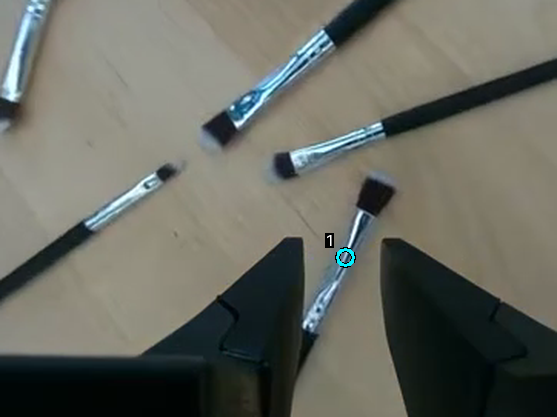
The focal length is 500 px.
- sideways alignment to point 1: right: 0.6 cm
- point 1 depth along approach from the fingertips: 4.3 cm
